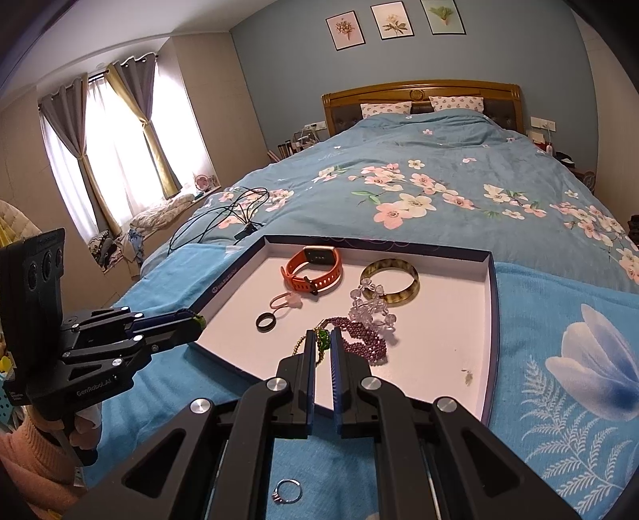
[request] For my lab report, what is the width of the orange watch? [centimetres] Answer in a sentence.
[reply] It measures about 6.8 cm.
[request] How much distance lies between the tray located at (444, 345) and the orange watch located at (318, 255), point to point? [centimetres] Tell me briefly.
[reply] Straight line: 17.7 cm.
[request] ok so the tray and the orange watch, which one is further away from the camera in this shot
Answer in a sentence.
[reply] The orange watch is further.
